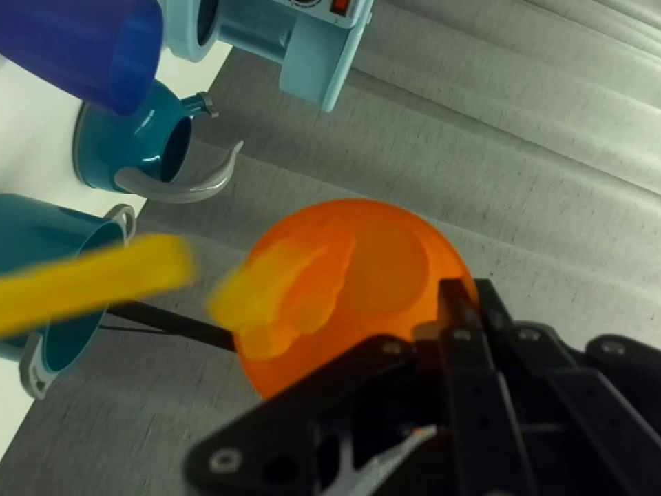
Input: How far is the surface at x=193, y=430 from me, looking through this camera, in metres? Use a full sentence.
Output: The surface at x=193, y=430 lies at roughly 0.839 metres from the camera.
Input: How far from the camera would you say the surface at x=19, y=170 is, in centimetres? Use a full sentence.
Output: The surface at x=19, y=170 has a depth from the camera of 40.0 centimetres.
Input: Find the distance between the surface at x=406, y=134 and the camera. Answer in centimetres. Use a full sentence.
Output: The camera sees the surface at x=406, y=134 at a depth of 128.7 centimetres.
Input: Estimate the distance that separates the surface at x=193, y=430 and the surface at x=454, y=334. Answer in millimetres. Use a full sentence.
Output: The direct distance between the surface at x=193, y=430 and the surface at x=454, y=334 works out to 805 millimetres.
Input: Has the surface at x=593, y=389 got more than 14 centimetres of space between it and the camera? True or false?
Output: false
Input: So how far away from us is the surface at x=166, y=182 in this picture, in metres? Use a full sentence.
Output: The surface at x=166, y=182 lies at roughly 0.490 metres from the camera.
